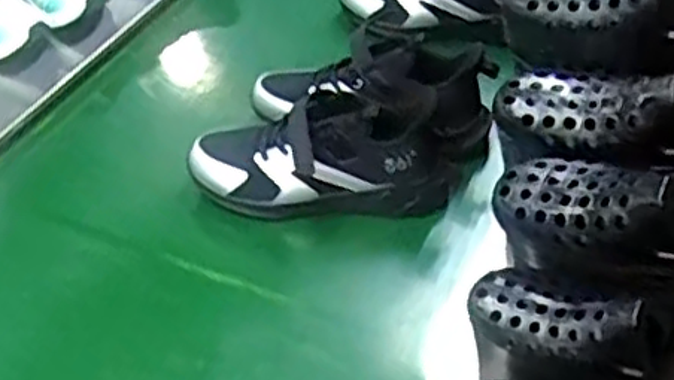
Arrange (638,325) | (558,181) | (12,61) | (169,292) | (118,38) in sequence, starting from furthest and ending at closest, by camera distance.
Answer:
(118,38), (12,61), (169,292), (558,181), (638,325)

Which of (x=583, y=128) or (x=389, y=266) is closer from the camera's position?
(x=583, y=128)

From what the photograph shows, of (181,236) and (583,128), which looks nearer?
(583,128)

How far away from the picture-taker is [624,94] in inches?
24.80

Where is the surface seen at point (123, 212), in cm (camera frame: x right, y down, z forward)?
(-21.9, 2.3, 90.6)

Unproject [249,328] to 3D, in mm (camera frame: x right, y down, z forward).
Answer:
(-77, 123, 789)

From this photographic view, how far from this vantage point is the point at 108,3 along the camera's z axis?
114.4cm

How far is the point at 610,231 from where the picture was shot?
1.915ft

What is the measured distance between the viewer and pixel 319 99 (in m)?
0.859

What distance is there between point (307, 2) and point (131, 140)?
0.377 meters

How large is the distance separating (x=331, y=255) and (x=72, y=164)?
0.316m

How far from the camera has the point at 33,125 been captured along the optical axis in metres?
1.069

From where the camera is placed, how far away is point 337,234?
2.899 ft

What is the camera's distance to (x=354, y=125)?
0.846 metres

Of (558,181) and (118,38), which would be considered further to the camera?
(118,38)

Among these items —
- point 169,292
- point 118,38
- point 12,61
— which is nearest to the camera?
point 169,292

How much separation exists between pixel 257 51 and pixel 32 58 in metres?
0.300

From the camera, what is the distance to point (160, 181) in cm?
93.5

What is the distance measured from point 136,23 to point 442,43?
41.7cm

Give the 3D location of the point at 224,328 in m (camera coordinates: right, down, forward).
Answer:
(-0.100, 0.123, 0.790)

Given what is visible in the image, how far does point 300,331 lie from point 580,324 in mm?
287

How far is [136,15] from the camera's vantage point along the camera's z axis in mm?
1196

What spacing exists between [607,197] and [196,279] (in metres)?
0.409
